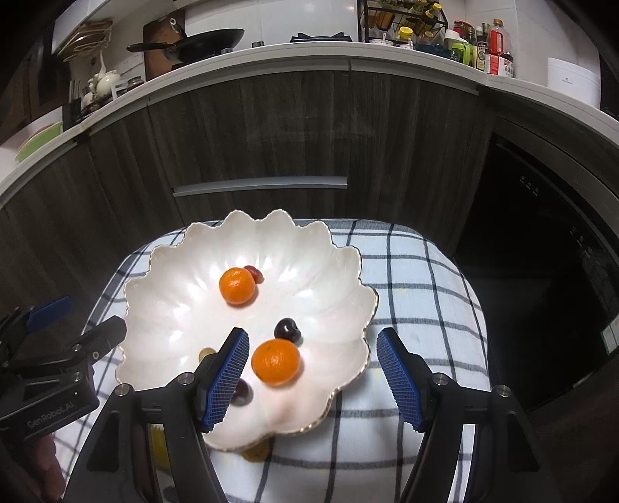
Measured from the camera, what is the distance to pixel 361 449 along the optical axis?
0.17m

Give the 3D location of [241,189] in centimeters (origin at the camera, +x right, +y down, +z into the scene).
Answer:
(-21.7, -24.0, 68.9)

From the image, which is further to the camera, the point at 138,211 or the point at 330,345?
the point at 138,211

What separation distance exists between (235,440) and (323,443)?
83mm

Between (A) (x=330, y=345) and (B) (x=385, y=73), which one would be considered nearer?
(A) (x=330, y=345)

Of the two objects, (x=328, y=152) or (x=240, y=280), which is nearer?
(x=240, y=280)

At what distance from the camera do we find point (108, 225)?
28.76 inches

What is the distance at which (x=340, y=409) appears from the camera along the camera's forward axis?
0.651 ft

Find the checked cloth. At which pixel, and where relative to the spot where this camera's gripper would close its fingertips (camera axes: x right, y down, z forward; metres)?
[417,293], offset (0.135, -0.002, 0.157)

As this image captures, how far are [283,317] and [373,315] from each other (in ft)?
0.37

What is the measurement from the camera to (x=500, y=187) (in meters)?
0.45

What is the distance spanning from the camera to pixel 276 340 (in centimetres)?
21.3

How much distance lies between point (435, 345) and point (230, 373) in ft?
0.75

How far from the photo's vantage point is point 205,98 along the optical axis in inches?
18.79

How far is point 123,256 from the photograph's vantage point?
0.85m

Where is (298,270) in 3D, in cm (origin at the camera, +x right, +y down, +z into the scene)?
(-1.7, 0.4, 30.5)

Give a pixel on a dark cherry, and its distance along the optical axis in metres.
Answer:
(288, 329), 0.236 metres

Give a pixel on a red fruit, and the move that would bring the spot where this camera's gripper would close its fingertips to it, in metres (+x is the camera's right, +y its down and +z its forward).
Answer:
(255,274), offset (-0.074, -0.028, 0.169)

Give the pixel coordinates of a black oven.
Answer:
[542,216]

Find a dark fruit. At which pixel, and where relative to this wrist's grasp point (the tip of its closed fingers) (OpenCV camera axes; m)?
(241, 392), offset (-0.065, 0.077, 0.061)

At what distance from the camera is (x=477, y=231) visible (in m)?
0.59

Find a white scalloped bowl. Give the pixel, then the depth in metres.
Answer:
(185,309), 0.278 metres

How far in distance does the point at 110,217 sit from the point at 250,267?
0.92 metres
